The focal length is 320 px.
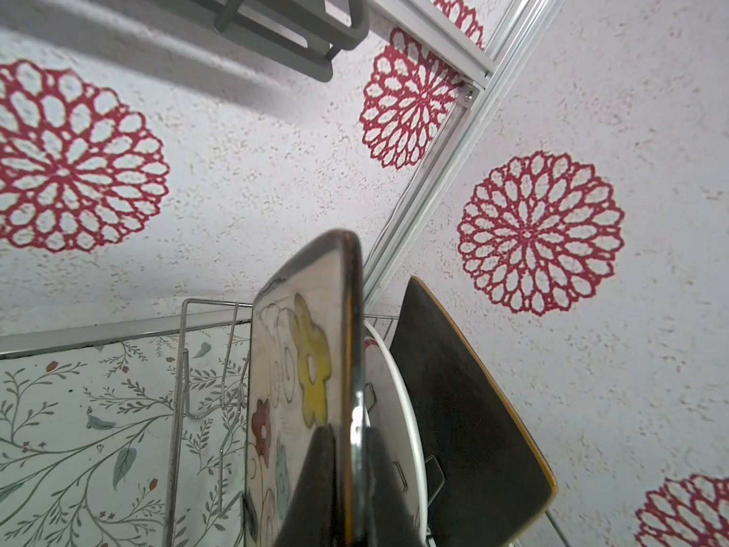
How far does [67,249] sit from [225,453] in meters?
0.256

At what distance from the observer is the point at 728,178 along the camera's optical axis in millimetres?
328

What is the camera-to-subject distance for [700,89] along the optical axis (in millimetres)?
337

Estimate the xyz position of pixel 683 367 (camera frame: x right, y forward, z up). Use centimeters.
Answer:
(33.7, 35.8, -9.3)

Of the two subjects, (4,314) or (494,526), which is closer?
(494,526)

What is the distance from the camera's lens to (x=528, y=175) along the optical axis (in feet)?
1.489

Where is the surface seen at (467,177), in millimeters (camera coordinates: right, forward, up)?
(164, 517, 145)

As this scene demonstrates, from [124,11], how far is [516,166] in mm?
465

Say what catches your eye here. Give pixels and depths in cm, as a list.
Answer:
- flowered plate (291, 392): 12.5 cm
- black plate (464, 406): 28.9 cm

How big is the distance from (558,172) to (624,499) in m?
0.377

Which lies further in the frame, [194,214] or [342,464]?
[194,214]

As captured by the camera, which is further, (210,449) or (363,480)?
(210,449)

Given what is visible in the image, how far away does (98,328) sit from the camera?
0.365 meters

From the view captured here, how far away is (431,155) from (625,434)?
42.7cm

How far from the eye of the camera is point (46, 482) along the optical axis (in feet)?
0.818

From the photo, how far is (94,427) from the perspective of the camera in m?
0.289

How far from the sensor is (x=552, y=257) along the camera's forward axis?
440mm

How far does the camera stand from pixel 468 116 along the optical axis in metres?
0.478
